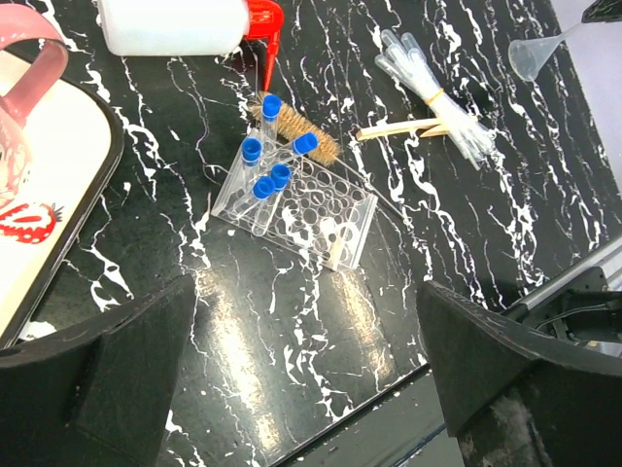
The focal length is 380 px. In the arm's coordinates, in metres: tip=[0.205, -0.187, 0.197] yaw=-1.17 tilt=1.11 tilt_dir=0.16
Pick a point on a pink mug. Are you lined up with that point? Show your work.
Pink mug: at (22, 23)
Spot straight below the gripper: (213, 297)
Gap right in the picture: about -0.124 m
Gap up in the picture: about 0.130 m
Picture right, in the arm's axes = (cos(yaw), sin(yaw)) = (cos(-1.17), sin(-1.17)) = (0.390, -0.921)
Picture up, in the arm's axes = (-sin(yaw), cos(yaw)) = (0.921, 0.390)
Move = gap right * picture right + gap up * picture up = -0.124 * (0.390, -0.921) + 0.130 * (0.921, 0.390) = (0.071, 0.165) m
New position = tip + move = (0.205, -0.187) + (0.071, 0.165) = (0.276, -0.022) m
Length of the move = sqrt(0.071^2 + 0.165^2) = 0.180 m
Lined up (within 0.02 m)? 0.180 >= 0.02, so no
